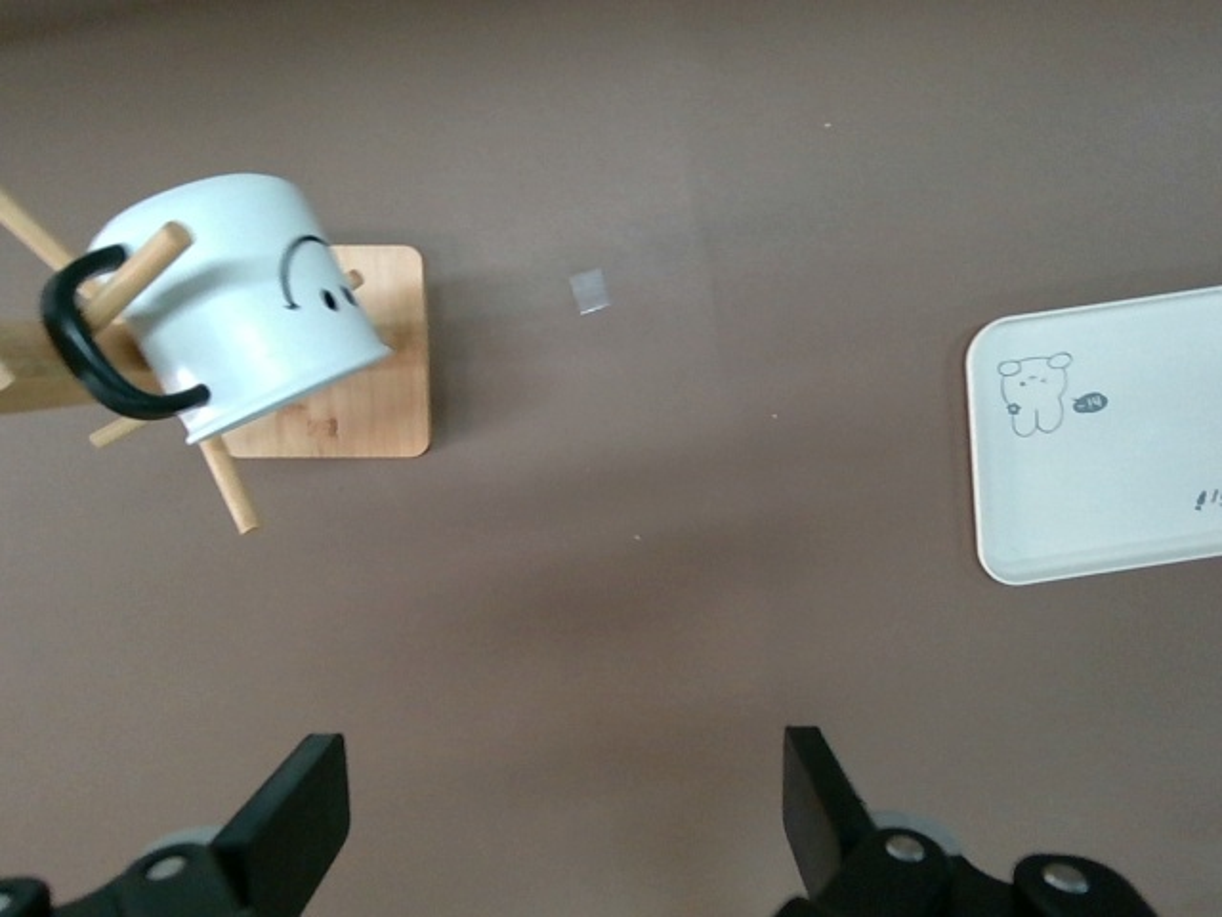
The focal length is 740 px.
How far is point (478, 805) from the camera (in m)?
0.637
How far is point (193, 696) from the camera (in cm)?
61.4
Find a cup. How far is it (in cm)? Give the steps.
Location: (252, 323)
Edge pixels: (75, 373), (327, 247)
Span in pixels = √((327 - 75)² + (373 - 247)²) = 282 px
True span ≈ 10.5 cm
Distance from the camera = focal length × true span / span in pixels = 740 × 10.5 / 282 = 27.6 cm
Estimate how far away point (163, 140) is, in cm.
54.2
